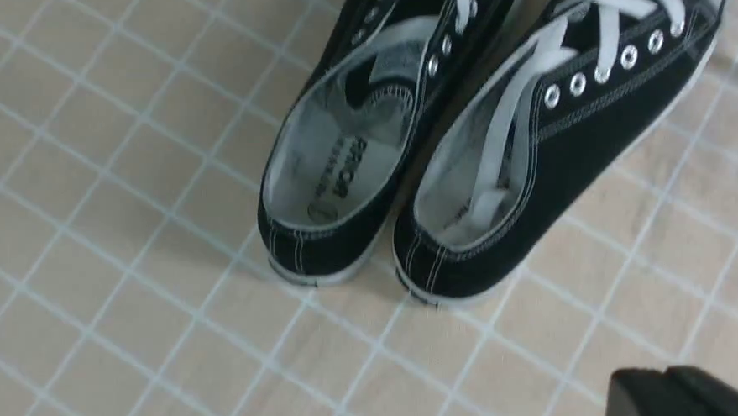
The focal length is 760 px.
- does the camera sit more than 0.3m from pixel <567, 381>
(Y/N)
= Y
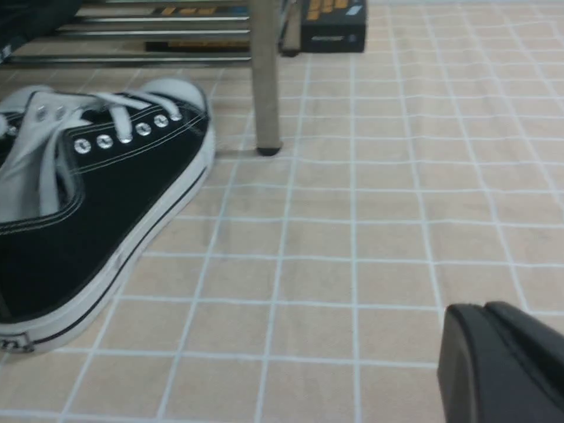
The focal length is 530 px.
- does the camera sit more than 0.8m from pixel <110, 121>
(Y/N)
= N
